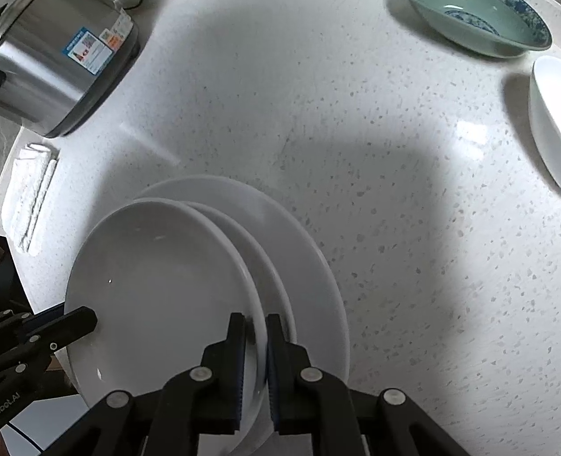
### camera to the spot at (287,362) distance pls
Use cm. No need to be exact. Answer in a sentence.
The photo places the spot at (287,362) at a depth of 8cm.

### 2cm: is the spot at (420,443) farther than that from the camera?
yes

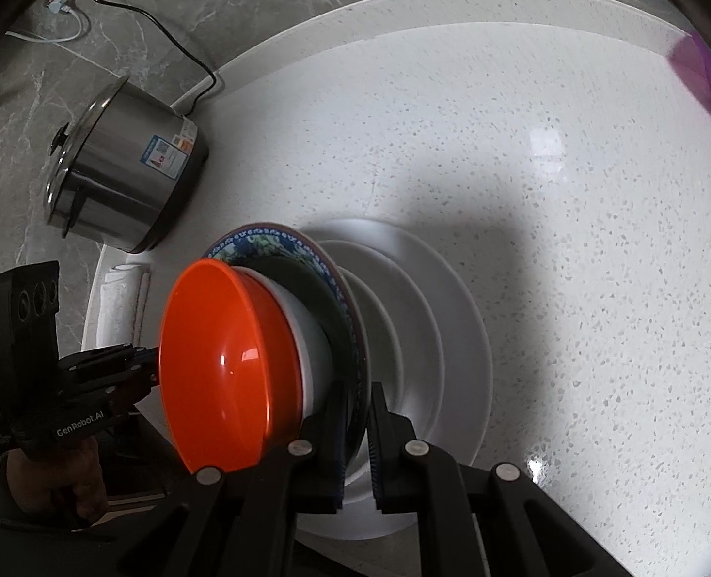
### camera to the spot at (368,114) distance pls
Use cm. No need to be exact. Answer in a sentence.
The photo places the spot at (368,114) at a depth of 25cm.

### 54cm: is the spot at (358,142) farther than that from the camera?
no

